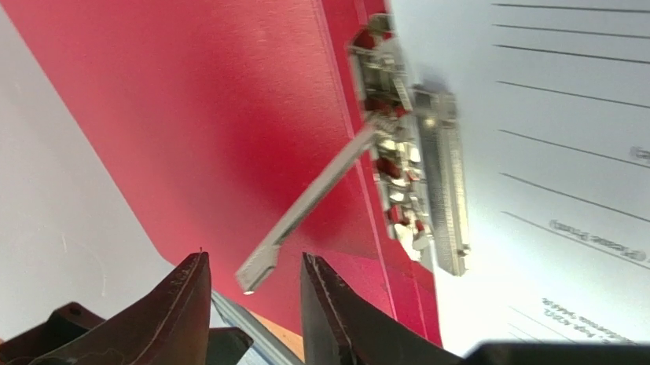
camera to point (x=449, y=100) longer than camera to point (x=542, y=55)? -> Yes.
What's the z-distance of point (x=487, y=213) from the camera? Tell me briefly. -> I'd say 0.158 meters.
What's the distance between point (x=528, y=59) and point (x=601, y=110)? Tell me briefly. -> It's about 0.018 meters.
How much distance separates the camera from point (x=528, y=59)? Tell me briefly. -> Approximately 0.118 meters.
